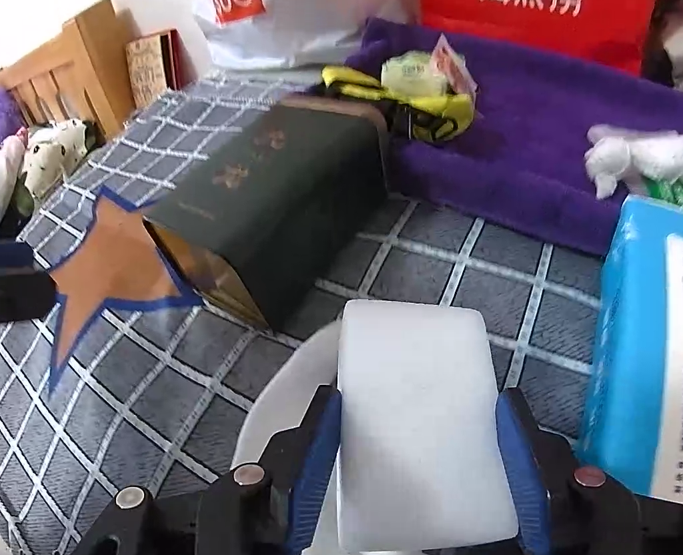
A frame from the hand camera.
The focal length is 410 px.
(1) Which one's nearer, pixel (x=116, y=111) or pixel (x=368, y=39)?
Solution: pixel (x=368, y=39)
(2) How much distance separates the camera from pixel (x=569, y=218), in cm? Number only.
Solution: 18.6
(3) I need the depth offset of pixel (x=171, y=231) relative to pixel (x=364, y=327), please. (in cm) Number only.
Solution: 4.5
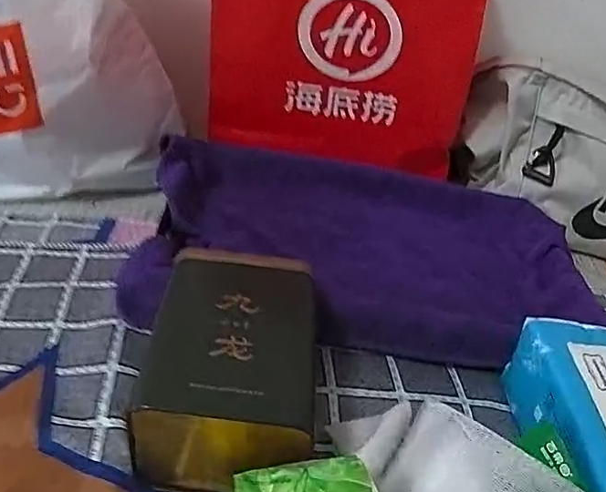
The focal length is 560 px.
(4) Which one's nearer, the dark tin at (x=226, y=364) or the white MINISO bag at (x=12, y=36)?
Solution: dark tin
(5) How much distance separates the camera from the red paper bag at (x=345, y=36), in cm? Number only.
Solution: 45.1
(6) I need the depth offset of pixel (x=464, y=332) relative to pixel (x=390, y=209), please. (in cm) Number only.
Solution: -16.9
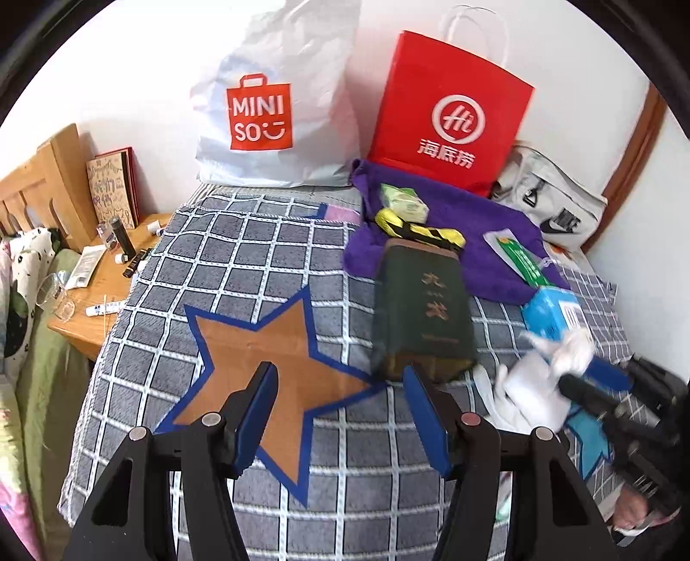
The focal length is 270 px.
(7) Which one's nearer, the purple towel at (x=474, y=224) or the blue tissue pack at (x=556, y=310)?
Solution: blue tissue pack
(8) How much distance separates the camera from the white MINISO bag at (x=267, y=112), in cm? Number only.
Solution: 24.2
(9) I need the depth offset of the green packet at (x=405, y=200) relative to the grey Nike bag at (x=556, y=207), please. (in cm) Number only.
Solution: -5.0
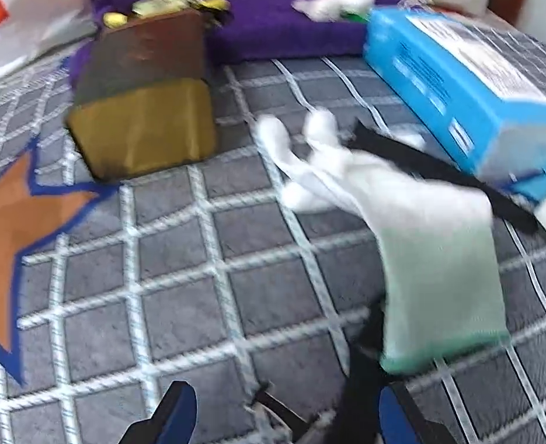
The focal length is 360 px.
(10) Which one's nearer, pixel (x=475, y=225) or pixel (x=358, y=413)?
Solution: pixel (x=358, y=413)
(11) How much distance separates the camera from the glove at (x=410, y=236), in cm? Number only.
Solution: 14.2
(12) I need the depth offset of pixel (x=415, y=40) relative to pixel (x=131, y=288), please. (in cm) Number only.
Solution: 5.9
